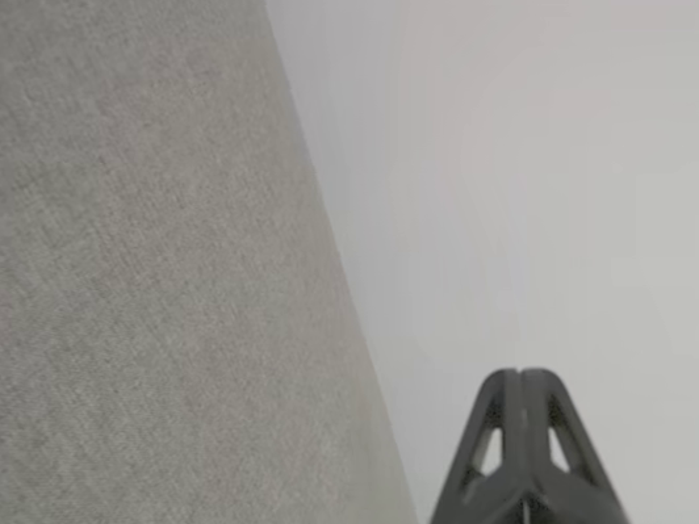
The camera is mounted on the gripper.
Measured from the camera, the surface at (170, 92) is twenty-eight centimetres away.
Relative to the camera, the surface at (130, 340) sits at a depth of twenty-four centimetres.
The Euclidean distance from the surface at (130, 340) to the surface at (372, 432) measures twenty-seven centimetres.
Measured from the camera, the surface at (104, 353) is twenty-three centimetres away.
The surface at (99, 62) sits twenty-five centimetres from the camera.
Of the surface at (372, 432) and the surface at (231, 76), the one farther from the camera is the surface at (372, 432).
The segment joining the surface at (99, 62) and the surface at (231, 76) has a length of nine centimetres.
